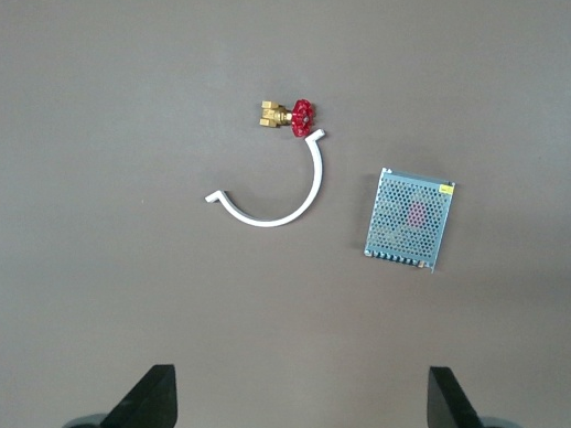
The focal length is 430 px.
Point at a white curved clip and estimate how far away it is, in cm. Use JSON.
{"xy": [218, 196], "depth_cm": 62.6}
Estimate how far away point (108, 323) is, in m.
0.701
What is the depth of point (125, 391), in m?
0.718
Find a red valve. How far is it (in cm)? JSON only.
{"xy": [301, 116], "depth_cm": 57.7}
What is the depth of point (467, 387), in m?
0.658
